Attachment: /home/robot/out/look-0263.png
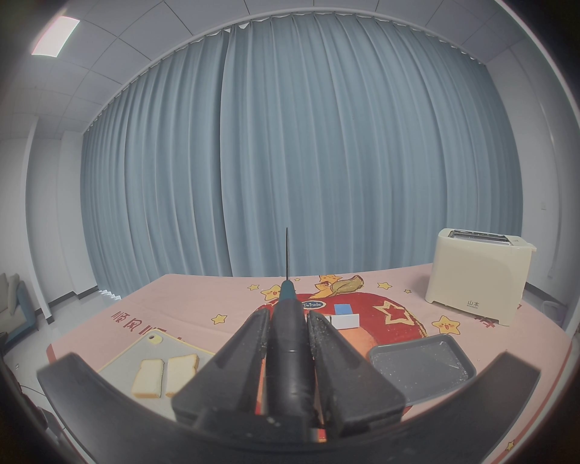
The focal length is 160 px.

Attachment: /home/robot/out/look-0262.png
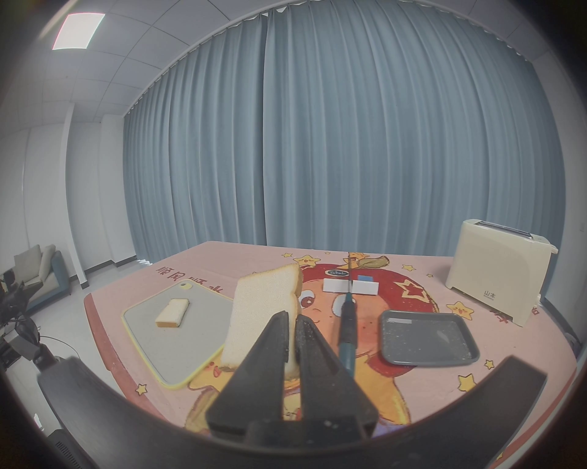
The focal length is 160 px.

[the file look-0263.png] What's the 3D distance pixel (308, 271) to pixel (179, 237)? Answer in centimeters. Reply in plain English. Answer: About 104.2 cm.
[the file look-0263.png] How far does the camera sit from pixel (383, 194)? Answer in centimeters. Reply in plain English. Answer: That's 89.6 cm.
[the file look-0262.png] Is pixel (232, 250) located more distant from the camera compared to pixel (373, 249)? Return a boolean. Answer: False
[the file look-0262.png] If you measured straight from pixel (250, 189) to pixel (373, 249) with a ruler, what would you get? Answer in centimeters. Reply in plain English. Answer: roughly 96.5 cm
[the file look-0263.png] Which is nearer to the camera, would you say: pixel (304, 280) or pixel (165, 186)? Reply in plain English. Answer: Closer: pixel (304, 280)
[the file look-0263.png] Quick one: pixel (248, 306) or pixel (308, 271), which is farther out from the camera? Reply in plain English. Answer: My answer is pixel (308, 271).
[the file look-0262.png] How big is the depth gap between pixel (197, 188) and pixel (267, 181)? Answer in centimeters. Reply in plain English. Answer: Estimated 30.6 cm.
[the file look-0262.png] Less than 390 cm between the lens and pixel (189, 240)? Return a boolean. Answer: True
